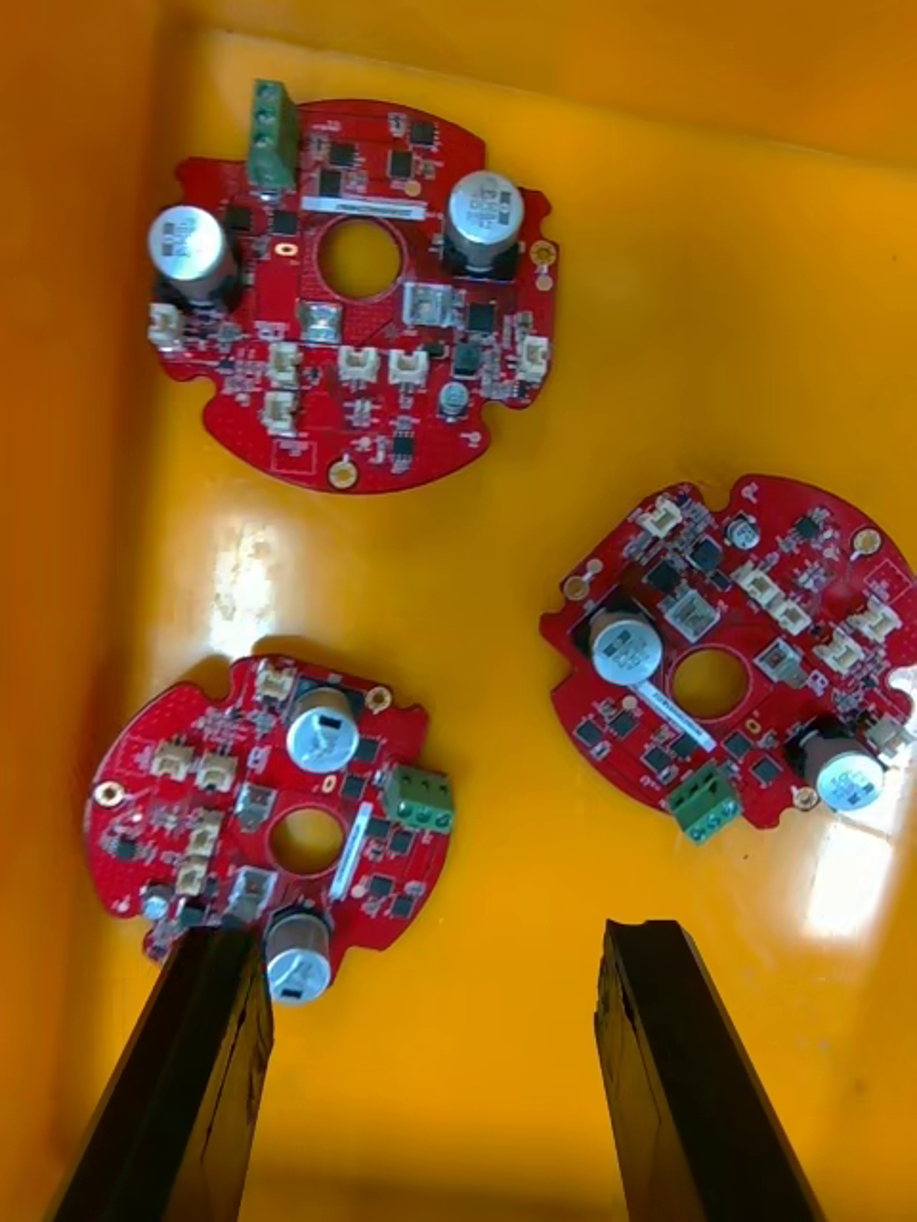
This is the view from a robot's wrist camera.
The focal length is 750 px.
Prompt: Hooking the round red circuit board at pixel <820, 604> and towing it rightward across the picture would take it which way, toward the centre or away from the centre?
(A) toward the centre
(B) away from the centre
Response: (B)

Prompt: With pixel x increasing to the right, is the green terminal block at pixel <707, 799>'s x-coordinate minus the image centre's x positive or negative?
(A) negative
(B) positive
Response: (B)

